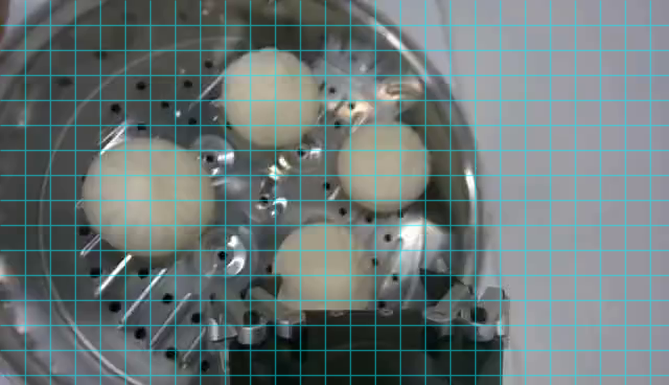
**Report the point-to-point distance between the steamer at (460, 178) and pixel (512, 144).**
Approx. 28.5 cm

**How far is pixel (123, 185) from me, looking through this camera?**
Approx. 18.9 cm

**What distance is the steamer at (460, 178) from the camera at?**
Approx. 25.5 cm

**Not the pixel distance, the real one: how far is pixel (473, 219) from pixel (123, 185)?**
Approx. 22.2 cm

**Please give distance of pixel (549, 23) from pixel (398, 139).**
Approx. 33.3 cm

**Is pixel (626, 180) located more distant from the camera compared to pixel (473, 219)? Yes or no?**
Yes

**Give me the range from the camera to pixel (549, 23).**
Approx. 42.6 cm

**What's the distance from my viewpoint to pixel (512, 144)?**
Approx. 48.4 cm

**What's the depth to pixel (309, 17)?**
Approx. 26.3 cm

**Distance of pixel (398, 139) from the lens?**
Approx. 25.4 cm

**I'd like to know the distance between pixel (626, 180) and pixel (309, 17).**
Approx. 35.7 cm

